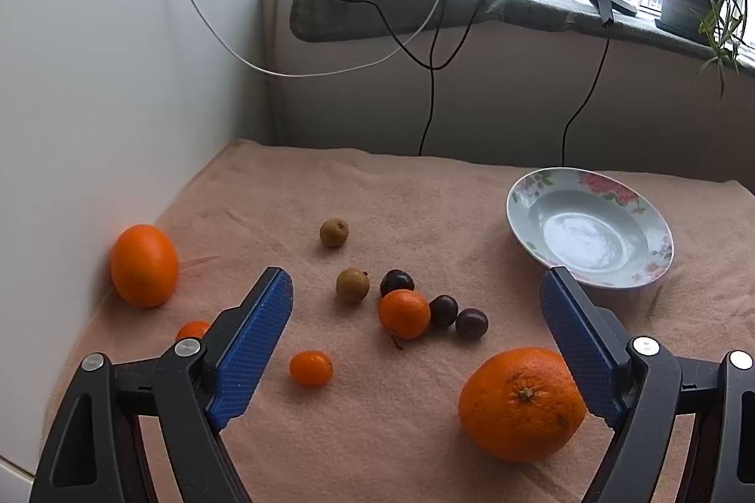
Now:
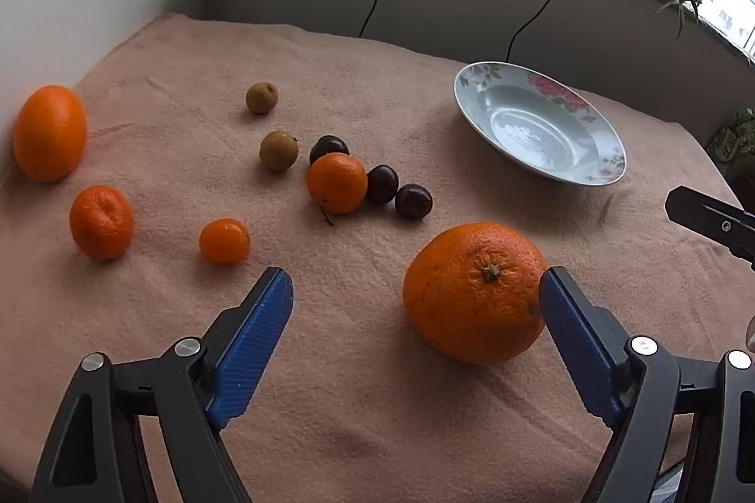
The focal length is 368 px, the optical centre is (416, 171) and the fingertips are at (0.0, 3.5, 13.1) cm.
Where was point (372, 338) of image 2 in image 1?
[434, 442]
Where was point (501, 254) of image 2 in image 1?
[535, 378]
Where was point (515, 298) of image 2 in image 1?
[546, 414]
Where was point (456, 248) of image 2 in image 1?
[499, 375]
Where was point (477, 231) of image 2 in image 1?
[518, 359]
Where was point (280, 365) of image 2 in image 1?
[358, 463]
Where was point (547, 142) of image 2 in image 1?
[599, 241]
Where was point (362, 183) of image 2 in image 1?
[425, 314]
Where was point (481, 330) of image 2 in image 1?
[517, 439]
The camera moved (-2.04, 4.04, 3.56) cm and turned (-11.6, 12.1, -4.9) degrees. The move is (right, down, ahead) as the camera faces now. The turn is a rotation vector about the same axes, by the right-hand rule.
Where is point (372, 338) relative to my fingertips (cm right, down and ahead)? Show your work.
Match in image 1: (434, 442)
Lens distortion: too large to triangulate
Estimated depth ≈ 16.8 cm
Right of the camera ≈ -2.2 cm
Down from the camera ≈ 8.3 cm
Offset = (right, down, depth) − fingertips = (-2.2, 8.3, 16.8) − (0.0, 3.5, 13.1) = (-2.2, 4.8, 3.7) cm
Between the fingers? no
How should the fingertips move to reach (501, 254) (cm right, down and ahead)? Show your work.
Match in image 1: (535, 378)
Lens distortion: too large to triangulate
Estimated depth ≈ 15.9 cm
Right of the camera ≈ 3.8 cm
Down from the camera ≈ 3.7 cm
Offset = (right, down, depth) − fingertips = (3.8, 3.7, 15.9) − (0.0, 3.5, 13.1) = (3.8, 0.2, 2.8) cm
Between the fingers? no
